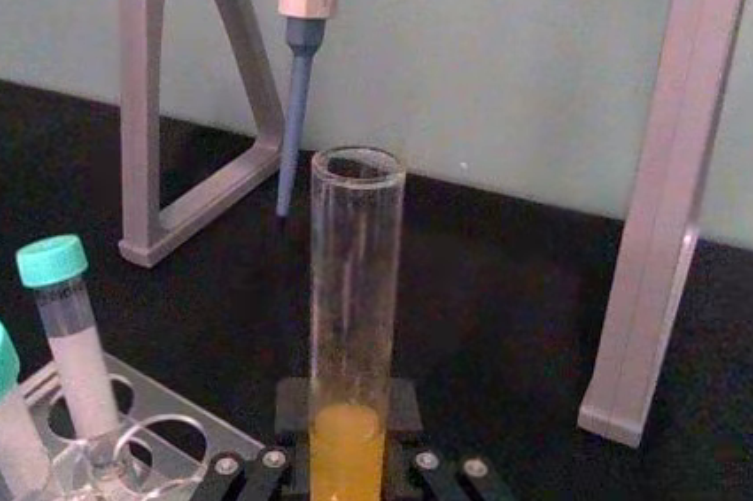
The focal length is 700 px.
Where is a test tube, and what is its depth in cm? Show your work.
Location: (349, 480)
Endpoints: (310, 343), (390, 344)
Apparent size = sqrt((390 - 310)^2 + (344 - 343)^2) = 80 px
True size: about 1.5 cm
Depth = focal length * true size / apparent size = 700 * 1.5 / 80 = 13.1 cm
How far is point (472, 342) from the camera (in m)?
0.357
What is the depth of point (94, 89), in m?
0.677
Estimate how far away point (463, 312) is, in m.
0.377
